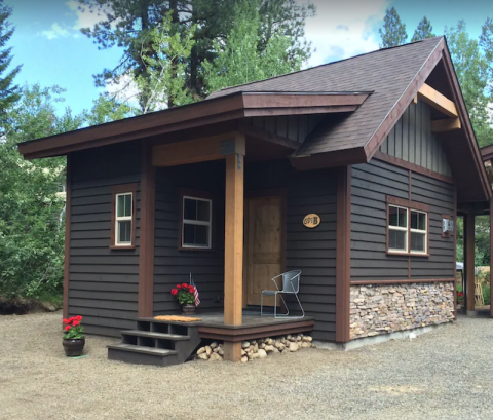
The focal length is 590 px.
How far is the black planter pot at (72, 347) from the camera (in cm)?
782.8
